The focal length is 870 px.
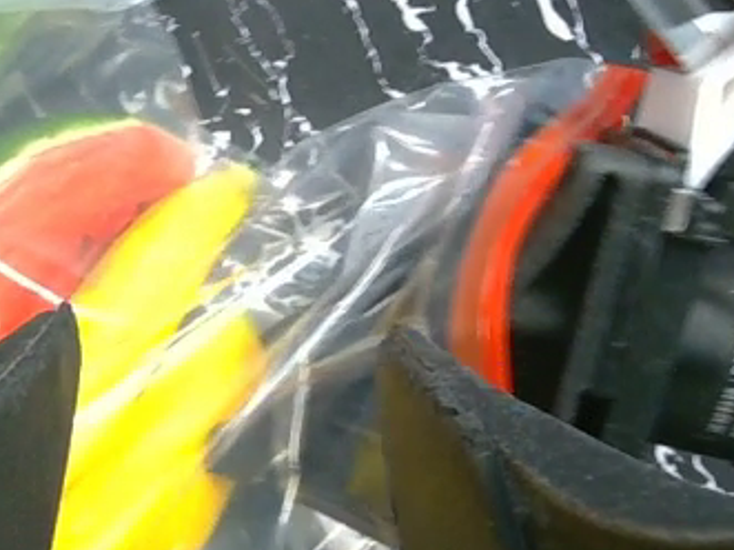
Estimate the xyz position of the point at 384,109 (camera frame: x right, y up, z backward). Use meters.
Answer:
(0.006, 0.065, -0.347)

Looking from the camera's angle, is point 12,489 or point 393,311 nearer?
point 12,489

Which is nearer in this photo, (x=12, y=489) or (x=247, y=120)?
(x=12, y=489)

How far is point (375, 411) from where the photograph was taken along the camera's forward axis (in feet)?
0.682

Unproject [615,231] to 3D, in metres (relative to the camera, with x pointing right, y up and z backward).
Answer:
(0.049, 0.009, -0.183)

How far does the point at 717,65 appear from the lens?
0.205 meters

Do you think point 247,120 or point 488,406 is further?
point 247,120

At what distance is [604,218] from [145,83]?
0.189 metres

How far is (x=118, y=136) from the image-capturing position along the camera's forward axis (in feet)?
0.858

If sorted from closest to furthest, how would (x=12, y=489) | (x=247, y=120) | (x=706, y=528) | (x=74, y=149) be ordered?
(x=706, y=528), (x=12, y=489), (x=74, y=149), (x=247, y=120)

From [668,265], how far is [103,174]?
15.8 centimetres

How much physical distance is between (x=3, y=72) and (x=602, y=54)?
10.60 inches

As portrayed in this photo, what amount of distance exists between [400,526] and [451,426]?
35 millimetres

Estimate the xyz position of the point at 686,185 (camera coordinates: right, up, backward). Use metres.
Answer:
(0.069, 0.020, -0.200)

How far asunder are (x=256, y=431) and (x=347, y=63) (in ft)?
0.592

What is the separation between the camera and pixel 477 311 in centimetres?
18.4

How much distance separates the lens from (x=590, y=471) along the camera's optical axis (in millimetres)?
88

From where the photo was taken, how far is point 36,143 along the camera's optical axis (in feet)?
0.771

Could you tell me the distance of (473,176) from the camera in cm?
21.2

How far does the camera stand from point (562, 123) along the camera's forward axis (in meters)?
0.212

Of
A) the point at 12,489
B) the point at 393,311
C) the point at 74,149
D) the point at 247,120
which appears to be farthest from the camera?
the point at 247,120

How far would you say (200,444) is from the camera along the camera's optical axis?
22.3cm
